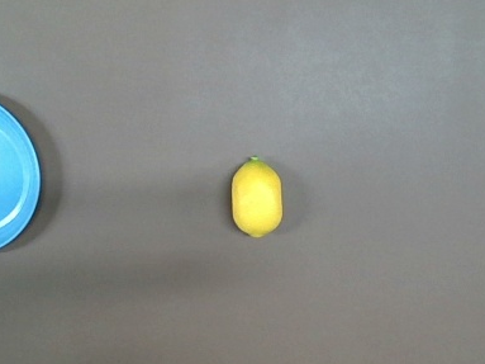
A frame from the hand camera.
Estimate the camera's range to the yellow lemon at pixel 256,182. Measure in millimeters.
537 mm
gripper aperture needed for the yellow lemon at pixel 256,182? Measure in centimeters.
5.5 cm
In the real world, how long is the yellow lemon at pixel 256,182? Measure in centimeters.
9.2 cm
